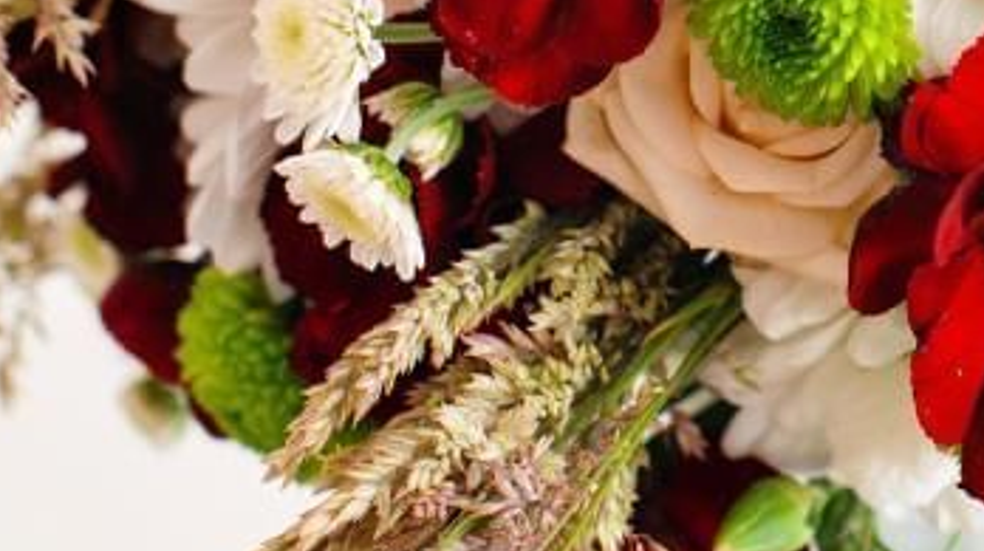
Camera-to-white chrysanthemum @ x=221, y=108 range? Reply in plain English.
Its depth is about 0.599 meters.

